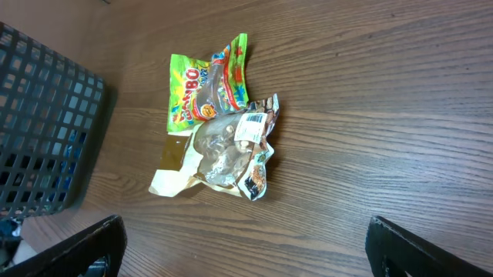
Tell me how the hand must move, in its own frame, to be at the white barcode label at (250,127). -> right 0.8 cm; down 6.3 cm; forward 25.5 cm
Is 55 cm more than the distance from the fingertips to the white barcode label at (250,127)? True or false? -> true
